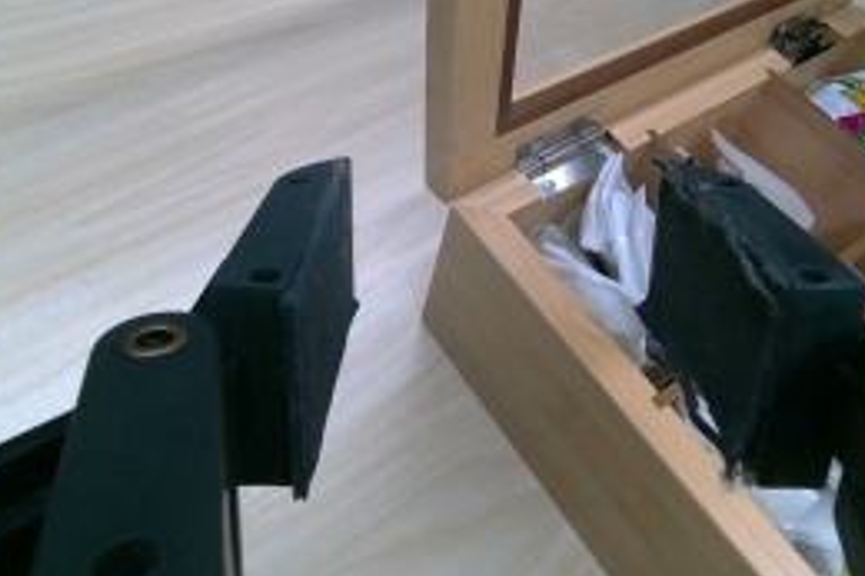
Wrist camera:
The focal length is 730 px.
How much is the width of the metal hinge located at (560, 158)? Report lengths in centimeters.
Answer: It measures about 1.9 centimeters.
